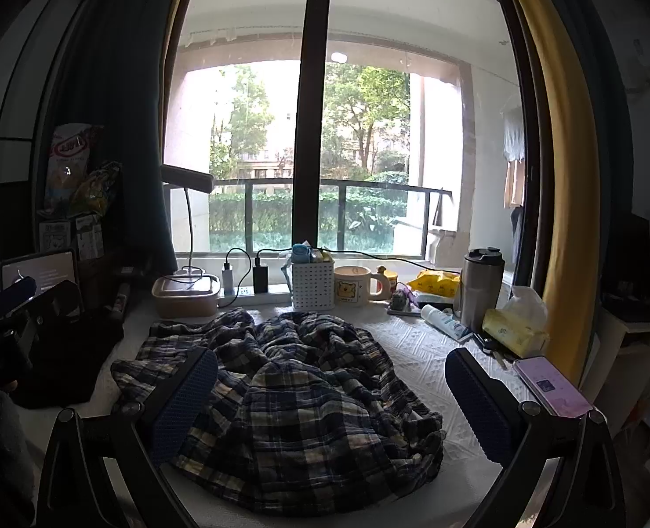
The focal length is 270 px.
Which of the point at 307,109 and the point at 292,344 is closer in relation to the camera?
the point at 292,344

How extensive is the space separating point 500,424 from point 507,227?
2.132m

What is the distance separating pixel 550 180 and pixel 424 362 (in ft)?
2.159

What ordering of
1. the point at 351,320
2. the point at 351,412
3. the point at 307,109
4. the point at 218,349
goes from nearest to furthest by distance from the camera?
1. the point at 351,412
2. the point at 218,349
3. the point at 351,320
4. the point at 307,109

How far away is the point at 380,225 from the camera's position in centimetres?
219.5

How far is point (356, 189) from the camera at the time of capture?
2.043 m

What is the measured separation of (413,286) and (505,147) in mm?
1564

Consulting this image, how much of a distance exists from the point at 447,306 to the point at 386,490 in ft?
1.586

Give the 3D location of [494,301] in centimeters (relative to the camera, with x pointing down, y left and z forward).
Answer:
(7.2, -33.1, 45.3)

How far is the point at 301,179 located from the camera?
0.690 m

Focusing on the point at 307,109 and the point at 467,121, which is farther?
the point at 467,121

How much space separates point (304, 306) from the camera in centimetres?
61.6

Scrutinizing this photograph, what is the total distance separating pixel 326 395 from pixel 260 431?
77 mm

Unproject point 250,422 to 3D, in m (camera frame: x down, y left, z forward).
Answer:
(0.153, 0.073, 0.224)

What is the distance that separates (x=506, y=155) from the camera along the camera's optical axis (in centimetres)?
144.2

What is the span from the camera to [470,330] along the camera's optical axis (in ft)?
1.551

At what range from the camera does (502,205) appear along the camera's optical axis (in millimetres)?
1686

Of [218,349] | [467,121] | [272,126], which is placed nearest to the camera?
[218,349]

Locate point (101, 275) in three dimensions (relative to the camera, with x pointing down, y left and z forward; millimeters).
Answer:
(22, 552, 500)

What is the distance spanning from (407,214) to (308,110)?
1.726 m

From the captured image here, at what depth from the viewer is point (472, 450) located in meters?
0.216

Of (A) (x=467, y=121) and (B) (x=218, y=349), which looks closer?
(B) (x=218, y=349)

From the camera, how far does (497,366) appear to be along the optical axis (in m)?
0.360
